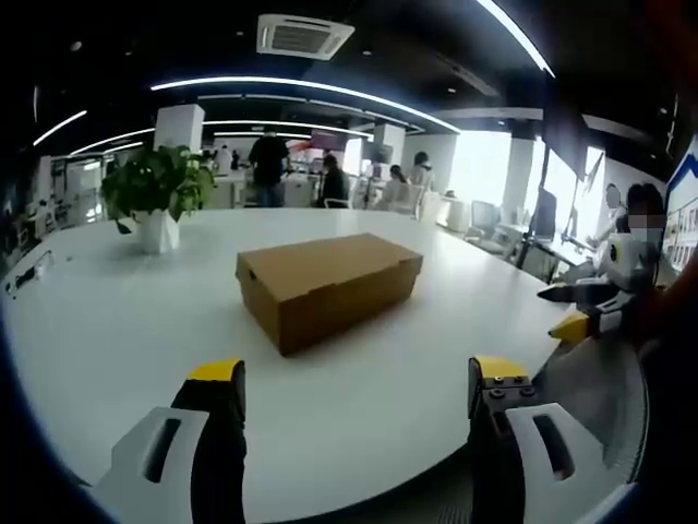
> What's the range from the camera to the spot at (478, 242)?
2.524m
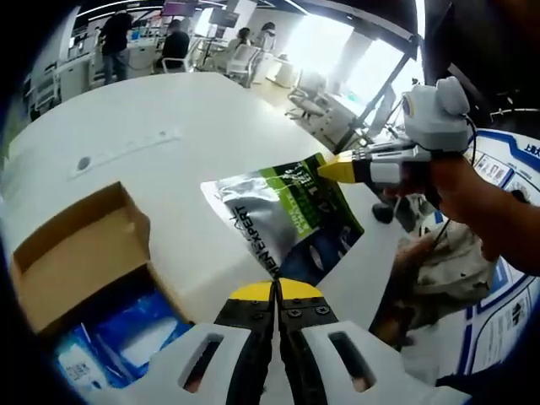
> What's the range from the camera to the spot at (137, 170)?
0.254m
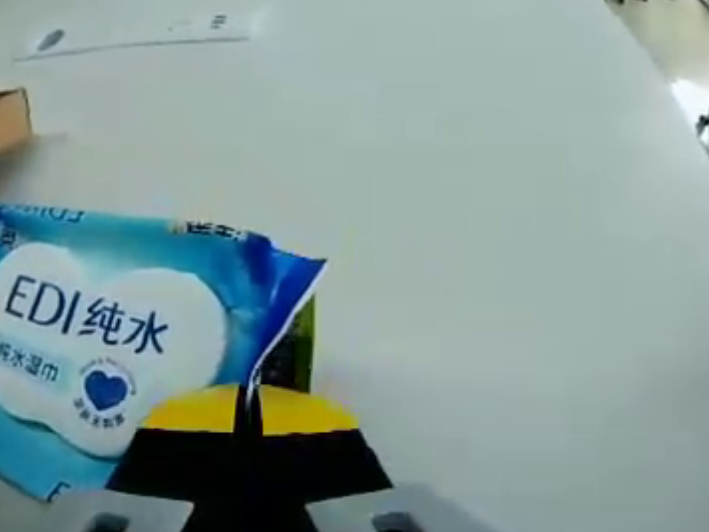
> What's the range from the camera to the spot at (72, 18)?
0.353m
